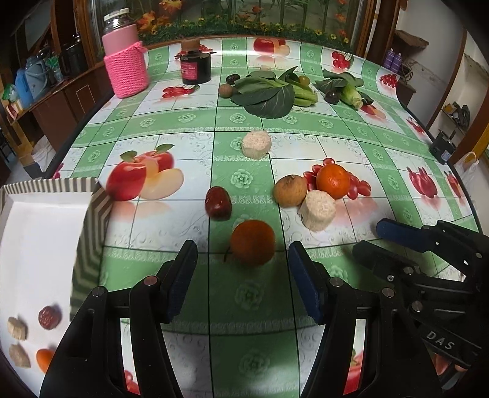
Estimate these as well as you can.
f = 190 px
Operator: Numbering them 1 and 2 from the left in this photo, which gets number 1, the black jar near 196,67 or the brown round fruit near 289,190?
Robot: the black jar
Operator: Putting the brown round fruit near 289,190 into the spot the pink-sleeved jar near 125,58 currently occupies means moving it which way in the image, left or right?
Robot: left
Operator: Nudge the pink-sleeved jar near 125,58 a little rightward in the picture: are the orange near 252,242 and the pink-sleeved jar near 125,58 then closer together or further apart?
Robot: closer together
